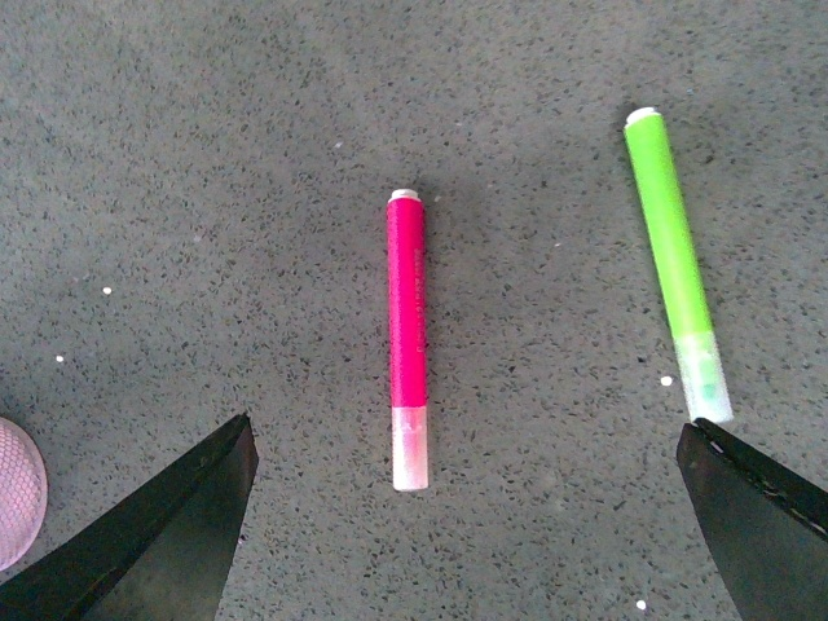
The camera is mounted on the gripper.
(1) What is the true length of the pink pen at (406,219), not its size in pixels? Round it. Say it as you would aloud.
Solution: Thirteen centimetres
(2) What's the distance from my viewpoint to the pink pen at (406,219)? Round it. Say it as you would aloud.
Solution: Twenty-three centimetres
